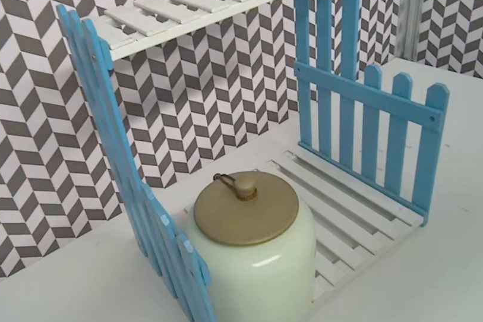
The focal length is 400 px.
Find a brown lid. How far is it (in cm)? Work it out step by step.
Location: (246, 207)
Endpoints: (194, 208), (298, 208)
Apparent size = 298 - 194 = 104 px
Physical size ≈ 9.5 cm
Depth = focal length * physical size / apparent size = 400 * 9.5 / 104 = 36.5 cm
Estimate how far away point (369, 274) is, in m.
0.44
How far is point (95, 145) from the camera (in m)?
0.55
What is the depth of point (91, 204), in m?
0.58
